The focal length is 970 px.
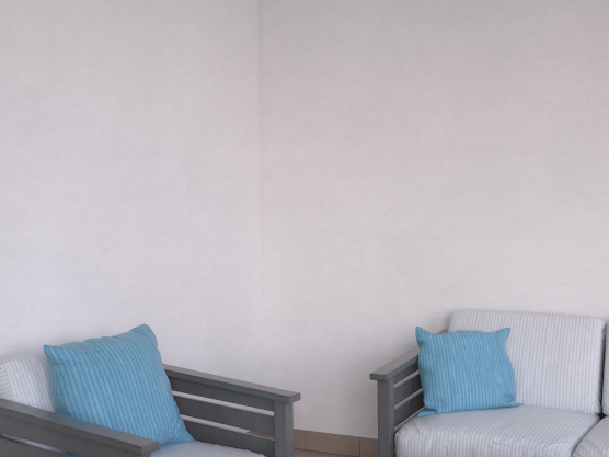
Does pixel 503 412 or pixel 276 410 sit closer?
pixel 276 410

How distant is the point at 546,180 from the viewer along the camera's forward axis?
4.22 m

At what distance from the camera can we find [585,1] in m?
4.10

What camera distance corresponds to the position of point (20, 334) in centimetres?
349

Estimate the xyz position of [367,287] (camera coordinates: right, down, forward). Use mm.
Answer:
(302, 282, 4662)

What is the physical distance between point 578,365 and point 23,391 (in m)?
2.15

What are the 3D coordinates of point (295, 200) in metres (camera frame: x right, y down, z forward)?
(-0.05, -0.14, 4.83)

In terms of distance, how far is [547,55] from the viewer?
4.19 metres

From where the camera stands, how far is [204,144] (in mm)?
4475

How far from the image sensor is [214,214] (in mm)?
4558

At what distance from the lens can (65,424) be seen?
2.93 metres

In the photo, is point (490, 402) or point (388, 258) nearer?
point (490, 402)

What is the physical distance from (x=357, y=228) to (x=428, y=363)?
0.95m

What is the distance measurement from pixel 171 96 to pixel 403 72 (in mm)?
1092

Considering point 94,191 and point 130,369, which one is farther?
point 94,191

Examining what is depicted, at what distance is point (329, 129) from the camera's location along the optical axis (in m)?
4.72

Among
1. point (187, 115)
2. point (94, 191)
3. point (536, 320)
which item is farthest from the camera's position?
point (187, 115)

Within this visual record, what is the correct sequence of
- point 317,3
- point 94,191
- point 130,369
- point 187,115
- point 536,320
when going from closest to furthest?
point 130,369 < point 94,191 < point 536,320 < point 187,115 < point 317,3

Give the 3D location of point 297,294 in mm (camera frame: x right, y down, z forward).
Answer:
(-35, 325, 4848)

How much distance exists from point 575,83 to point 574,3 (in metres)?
0.34

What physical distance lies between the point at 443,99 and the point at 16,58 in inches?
76.0

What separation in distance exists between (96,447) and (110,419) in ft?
1.04

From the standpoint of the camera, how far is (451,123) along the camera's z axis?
14.5ft
